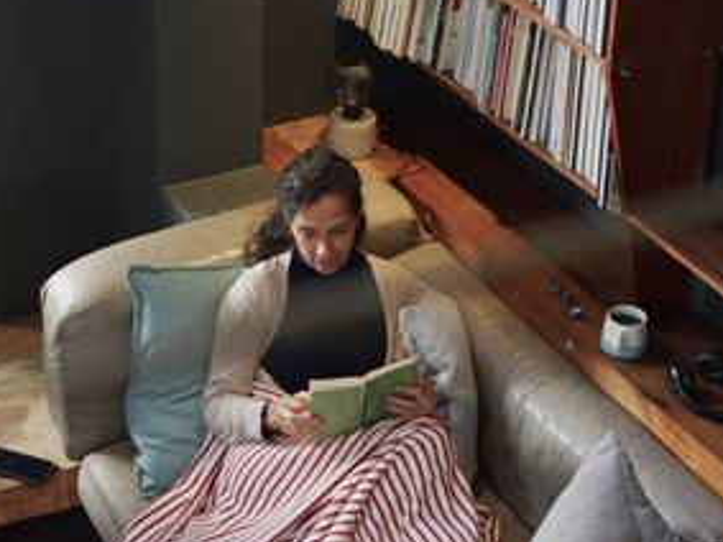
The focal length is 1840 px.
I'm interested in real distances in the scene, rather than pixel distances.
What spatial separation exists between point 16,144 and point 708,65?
5.02 feet

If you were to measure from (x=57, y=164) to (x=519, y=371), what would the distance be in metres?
1.24

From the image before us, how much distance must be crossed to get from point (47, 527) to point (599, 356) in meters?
1.26

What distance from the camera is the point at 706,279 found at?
10.3ft

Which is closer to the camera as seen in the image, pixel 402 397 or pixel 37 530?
pixel 402 397

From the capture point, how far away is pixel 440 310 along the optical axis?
338 cm

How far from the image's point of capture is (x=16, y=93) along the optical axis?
387 cm

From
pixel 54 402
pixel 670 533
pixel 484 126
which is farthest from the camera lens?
pixel 484 126

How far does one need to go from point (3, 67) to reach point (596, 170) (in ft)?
4.23

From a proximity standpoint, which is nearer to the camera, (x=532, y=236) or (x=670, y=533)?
(x=670, y=533)

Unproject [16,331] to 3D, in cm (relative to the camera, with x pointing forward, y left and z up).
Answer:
(405, 76, -13)

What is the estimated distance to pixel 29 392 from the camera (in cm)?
380

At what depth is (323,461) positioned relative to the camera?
325 centimetres

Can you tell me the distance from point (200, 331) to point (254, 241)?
201 millimetres

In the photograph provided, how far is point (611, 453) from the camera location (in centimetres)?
302

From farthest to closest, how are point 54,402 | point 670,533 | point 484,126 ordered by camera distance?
1. point 484,126
2. point 54,402
3. point 670,533

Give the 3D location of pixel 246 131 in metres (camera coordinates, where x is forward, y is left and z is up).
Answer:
(3.95, 0.25, 0.30)

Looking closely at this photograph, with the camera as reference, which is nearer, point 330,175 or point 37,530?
point 330,175

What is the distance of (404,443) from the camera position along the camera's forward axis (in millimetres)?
3262

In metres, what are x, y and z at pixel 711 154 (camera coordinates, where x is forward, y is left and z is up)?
(3.36, -0.64, 0.21)

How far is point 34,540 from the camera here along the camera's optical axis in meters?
3.86

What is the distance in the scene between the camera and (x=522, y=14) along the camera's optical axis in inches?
137

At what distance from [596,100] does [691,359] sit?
510mm
